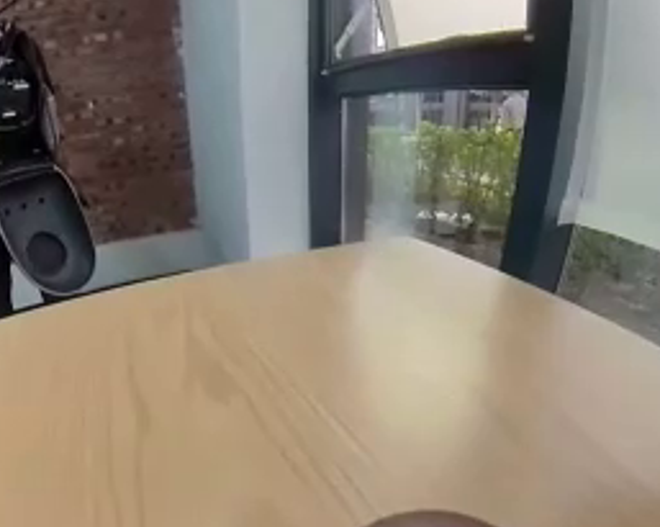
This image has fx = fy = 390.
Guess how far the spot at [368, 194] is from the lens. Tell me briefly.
Approximately 158.4 centimetres.
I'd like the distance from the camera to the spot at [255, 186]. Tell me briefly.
Roughly 142.2 centimetres from the viewpoint.
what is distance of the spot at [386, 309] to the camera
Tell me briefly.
The depth is 35.3 centimetres.
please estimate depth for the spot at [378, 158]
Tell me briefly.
That's 150.2 centimetres.
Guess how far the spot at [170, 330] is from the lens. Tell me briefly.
Looks like 31.9 centimetres.
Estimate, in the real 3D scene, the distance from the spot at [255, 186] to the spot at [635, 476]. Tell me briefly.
Best guess: 139.5 centimetres.
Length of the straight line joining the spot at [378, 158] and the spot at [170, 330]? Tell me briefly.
130.8 centimetres or so.
